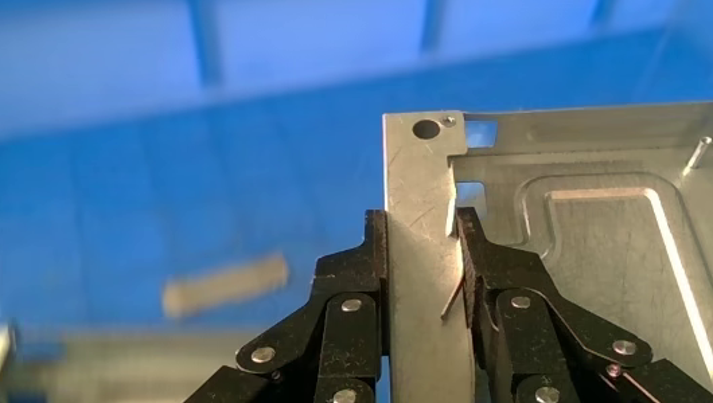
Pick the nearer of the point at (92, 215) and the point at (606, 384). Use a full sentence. Of the point at (606, 384) and the point at (92, 215), the one nearer the lens is the point at (606, 384).
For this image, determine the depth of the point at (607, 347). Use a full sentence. The range from the camera to the point at (607, 347) is 10.5 cm.
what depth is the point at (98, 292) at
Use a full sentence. From the viewpoint of this photo, the point at (98, 292) is 24.3 cm away.
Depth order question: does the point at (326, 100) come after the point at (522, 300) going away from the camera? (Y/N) Y.
